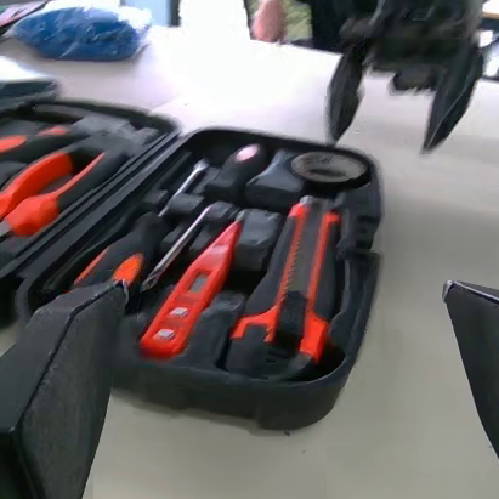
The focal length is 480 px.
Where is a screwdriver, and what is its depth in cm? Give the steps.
Pixel: (288, 312)
Edges: (262, 278), (331, 310)
Apparent span = sqrt((331 - 262)^2 + (310 - 278)^2) = 76 px
Physical span: about 3.6 cm
Depth = focal length * physical span / apparent span = 480 * 3.6 / 76 = 22.7 cm
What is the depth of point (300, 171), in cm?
32.4
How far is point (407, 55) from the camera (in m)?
0.289
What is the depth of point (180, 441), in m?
0.176
